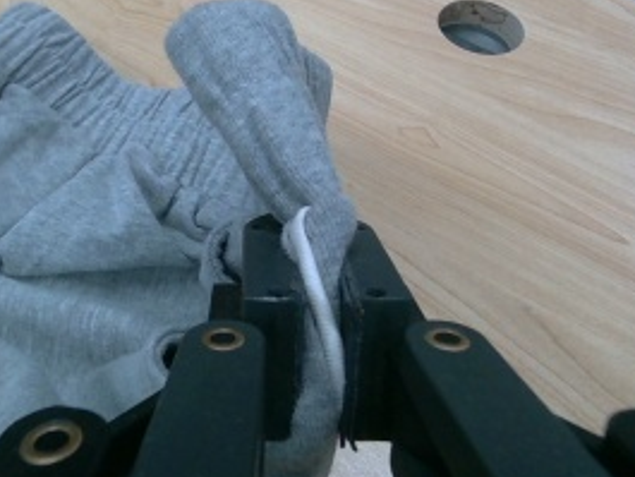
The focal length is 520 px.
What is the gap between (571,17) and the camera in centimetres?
32.6

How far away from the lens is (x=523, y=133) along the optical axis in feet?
0.90

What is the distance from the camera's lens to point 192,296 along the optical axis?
0.601ft

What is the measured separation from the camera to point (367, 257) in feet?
0.31

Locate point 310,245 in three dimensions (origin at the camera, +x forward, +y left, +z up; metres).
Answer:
(0.094, 0.002, -0.001)

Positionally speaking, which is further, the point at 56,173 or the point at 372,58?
the point at 372,58

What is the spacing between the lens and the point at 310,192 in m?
0.10

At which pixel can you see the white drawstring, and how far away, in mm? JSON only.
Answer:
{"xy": [315, 284], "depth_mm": 90}

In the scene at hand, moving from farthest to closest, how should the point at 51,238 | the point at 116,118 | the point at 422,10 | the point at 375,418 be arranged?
the point at 422,10
the point at 116,118
the point at 51,238
the point at 375,418

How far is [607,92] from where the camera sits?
29.4 centimetres

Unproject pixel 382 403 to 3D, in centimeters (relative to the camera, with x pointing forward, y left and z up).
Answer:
(8.3, -1.0, -2.6)

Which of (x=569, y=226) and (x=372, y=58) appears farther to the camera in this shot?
(x=372, y=58)

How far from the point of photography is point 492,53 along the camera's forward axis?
0.31m

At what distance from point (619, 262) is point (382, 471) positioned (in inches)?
5.49

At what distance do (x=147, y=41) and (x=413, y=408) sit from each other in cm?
26.9

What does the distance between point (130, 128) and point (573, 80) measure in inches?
9.33

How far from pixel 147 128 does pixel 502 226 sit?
162 millimetres

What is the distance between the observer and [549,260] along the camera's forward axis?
9.34 inches
